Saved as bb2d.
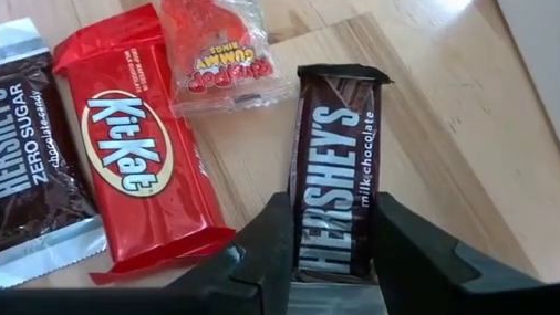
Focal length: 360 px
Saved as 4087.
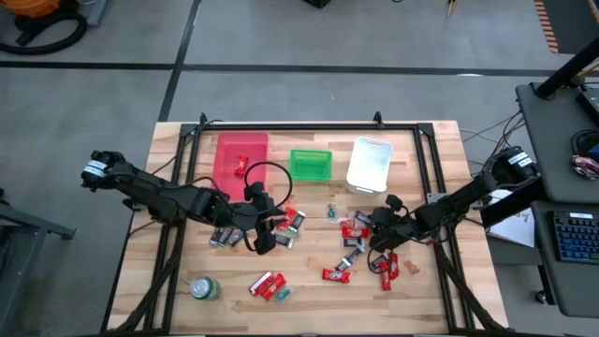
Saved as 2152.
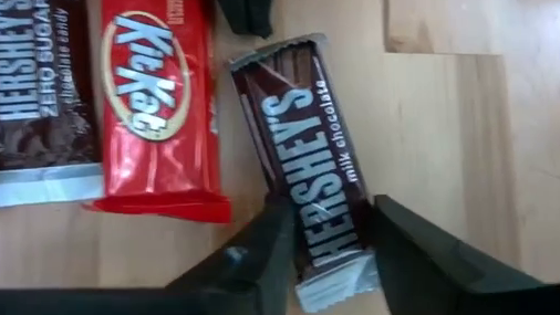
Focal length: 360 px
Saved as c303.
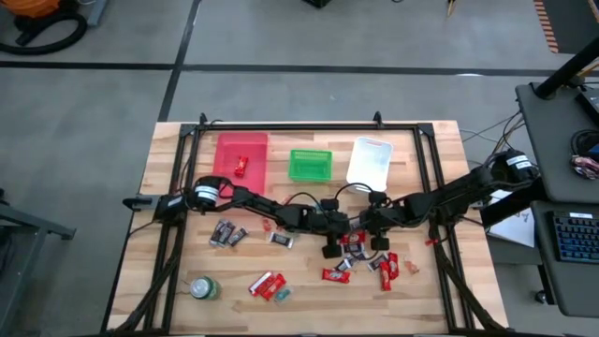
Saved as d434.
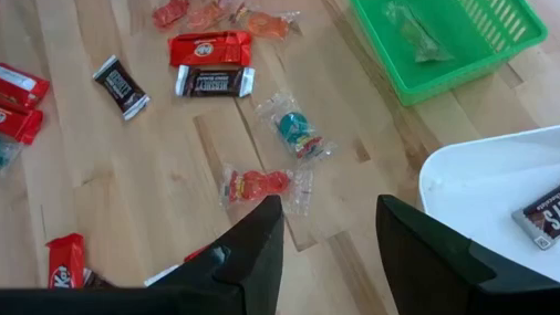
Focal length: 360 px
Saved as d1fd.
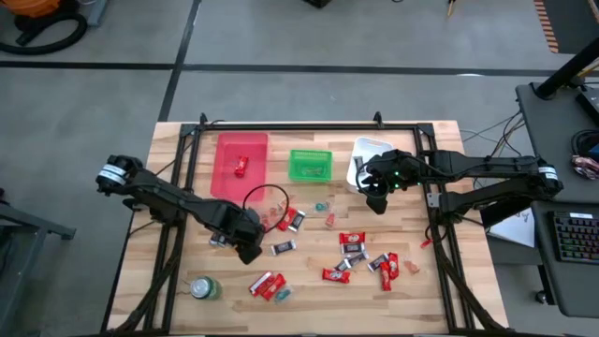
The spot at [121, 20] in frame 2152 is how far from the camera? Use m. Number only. 0.086
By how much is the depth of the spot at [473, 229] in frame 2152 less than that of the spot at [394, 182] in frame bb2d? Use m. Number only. 0.026
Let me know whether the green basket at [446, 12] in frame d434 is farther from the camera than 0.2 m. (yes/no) Yes
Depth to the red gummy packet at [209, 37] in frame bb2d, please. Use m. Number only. 0.118
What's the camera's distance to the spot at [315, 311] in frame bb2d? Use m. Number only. 0.100
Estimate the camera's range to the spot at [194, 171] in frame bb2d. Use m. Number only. 0.109
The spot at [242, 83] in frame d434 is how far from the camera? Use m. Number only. 0.343
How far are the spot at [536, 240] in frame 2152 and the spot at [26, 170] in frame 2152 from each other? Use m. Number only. 0.130
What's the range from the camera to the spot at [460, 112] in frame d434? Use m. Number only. 0.293
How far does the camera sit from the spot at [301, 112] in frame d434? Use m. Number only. 0.326
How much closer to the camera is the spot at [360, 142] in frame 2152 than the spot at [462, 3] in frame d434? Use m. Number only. 0.222
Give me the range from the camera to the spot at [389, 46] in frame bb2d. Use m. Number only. 0.133
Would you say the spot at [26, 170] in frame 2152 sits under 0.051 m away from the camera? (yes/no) No
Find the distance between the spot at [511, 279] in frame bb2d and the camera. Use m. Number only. 0.058
